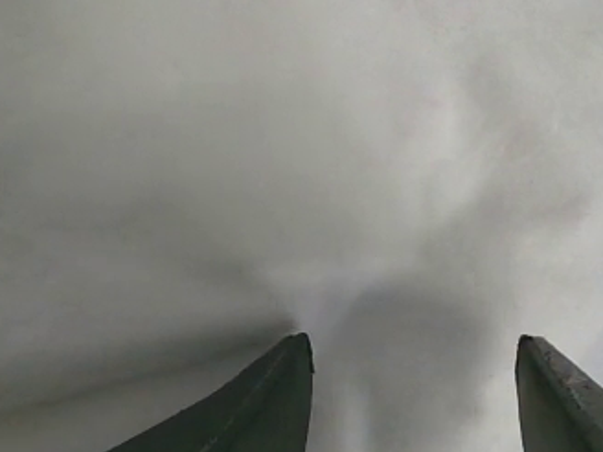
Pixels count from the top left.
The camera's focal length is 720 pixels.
What distance separates pixel (118, 103) from the camera? Round it.
Approximately 14 centimeters
In the actual world, pixel (581, 105) is how far from pixel (118, 103)? Round it.
Approximately 12 centimeters
what is distance of pixel (39, 225) to the camera
Round it.
Approximately 14 centimeters
Please tell me the depth of pixel (581, 105) as seen from the camera. Round it.
Approximately 18 centimeters
When you look at this picture and think about how far things are from the camera, which would you say is nearer, pixel (147, 201) or pixel (443, 208)?
Pixel (147, 201)
Determine whether pixel (458, 276) is located at a distance greater than 10 centimeters from the camera.
Yep
Quick sanity check: pixel (401, 274) more than 30 centimeters out from the camera?
Nope
